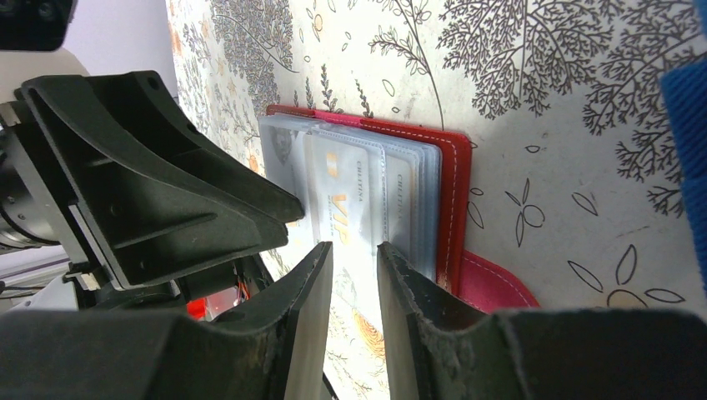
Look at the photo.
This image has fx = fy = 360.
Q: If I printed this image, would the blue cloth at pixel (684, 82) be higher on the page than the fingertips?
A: yes
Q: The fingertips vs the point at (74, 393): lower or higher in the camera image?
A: higher
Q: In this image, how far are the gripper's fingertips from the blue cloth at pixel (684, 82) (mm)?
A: 112 mm
